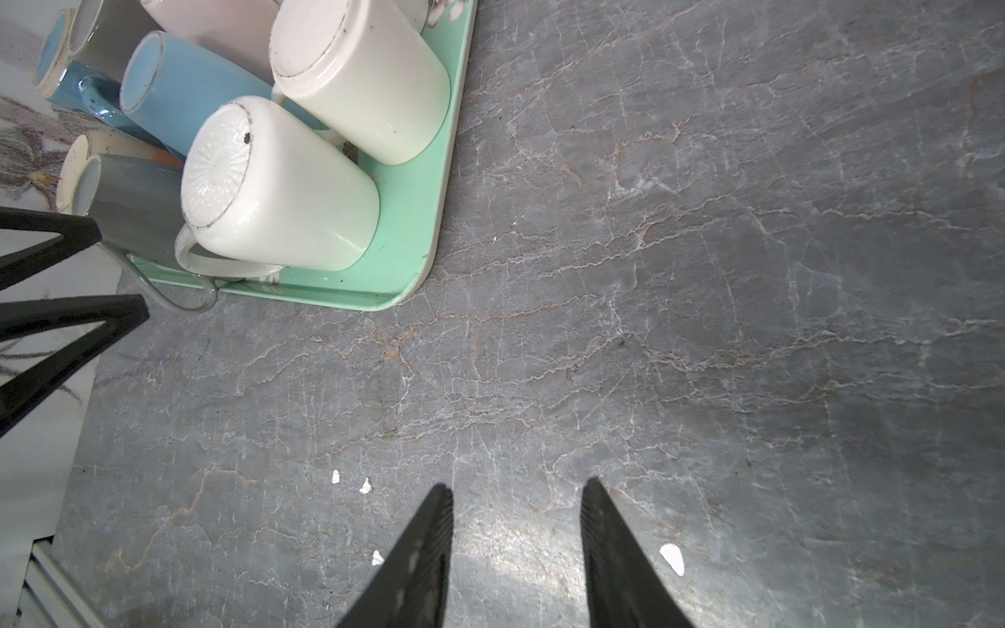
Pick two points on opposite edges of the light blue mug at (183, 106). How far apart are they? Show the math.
Actual span ≈ 7.0 cm
Endpoints: (163, 143), (213, 53)
Span in pixels = sqrt((213 - 163)^2 + (143 - 53)^2) = 103 px
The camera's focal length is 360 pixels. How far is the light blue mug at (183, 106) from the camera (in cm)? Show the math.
Distance = focal length * actual span / span in pixels = 360 * 7.0 / 103 = 24.5 cm
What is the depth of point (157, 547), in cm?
33.5
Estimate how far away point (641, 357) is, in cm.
18.0
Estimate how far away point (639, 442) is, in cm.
17.4
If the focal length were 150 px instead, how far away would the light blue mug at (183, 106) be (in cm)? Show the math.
Distance = focal length * actual span / span in pixels = 150 * 7.0 / 103 = 10.2 cm
